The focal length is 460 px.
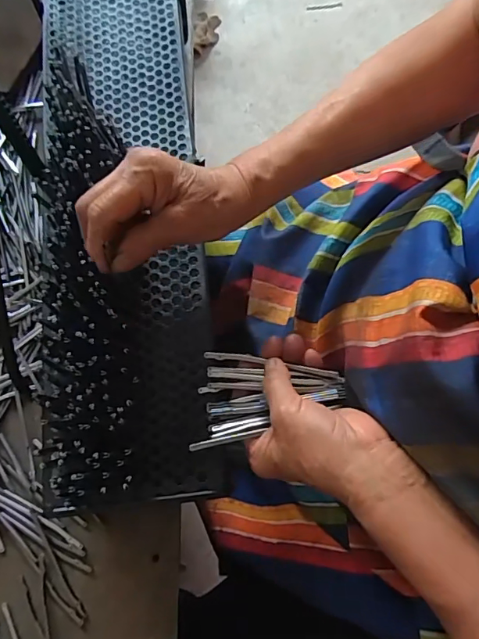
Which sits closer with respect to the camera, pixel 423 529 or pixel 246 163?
pixel 423 529

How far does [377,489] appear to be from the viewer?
0.276 meters

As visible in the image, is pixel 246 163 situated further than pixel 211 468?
No

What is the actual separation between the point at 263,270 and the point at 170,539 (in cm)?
27.3

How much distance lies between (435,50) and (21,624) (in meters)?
0.560

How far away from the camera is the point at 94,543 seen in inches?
16.30

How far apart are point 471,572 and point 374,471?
0.071 metres

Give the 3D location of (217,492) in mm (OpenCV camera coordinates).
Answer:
(-17, 136, 362)

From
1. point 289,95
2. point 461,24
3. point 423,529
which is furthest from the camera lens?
point 289,95

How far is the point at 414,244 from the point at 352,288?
0.073 metres

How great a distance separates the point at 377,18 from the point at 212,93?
1.749 ft

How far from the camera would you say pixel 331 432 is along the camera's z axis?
11.63 inches

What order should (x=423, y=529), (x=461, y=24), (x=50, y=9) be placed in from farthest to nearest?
(x=50, y=9) > (x=461, y=24) > (x=423, y=529)

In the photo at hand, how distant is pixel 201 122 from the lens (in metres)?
1.134

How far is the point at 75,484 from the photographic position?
1.048 feet

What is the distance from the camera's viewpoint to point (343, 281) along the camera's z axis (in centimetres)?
39.9

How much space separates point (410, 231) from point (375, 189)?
128 mm

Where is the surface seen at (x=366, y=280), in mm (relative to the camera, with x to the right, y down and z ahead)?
(98, -30, 355)

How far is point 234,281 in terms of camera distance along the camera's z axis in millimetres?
495

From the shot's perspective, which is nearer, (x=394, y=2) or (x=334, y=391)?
(x=334, y=391)

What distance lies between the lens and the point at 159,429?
1.229 feet

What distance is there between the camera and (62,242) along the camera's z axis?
367 millimetres

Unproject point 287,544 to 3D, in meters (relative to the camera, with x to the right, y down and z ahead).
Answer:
(0.046, 0.214, 0.440)
